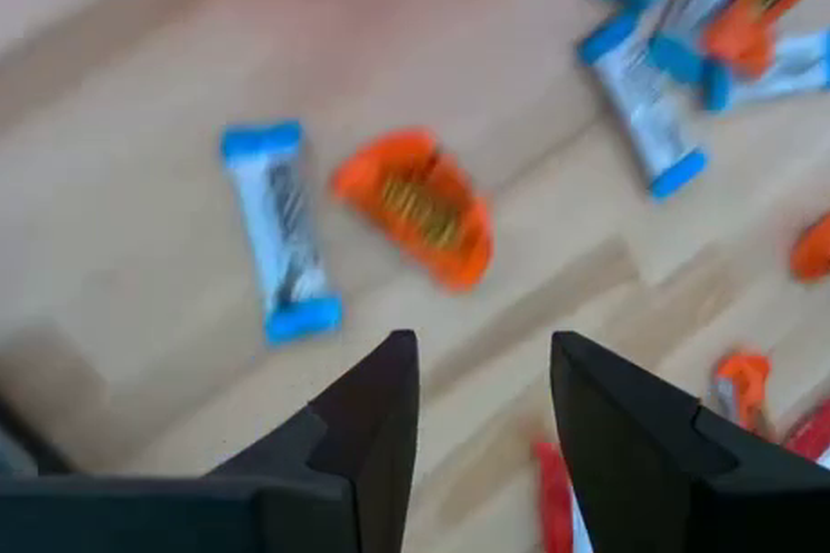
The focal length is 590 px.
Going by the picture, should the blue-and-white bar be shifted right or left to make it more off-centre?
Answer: left
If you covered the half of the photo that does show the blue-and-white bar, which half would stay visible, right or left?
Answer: right
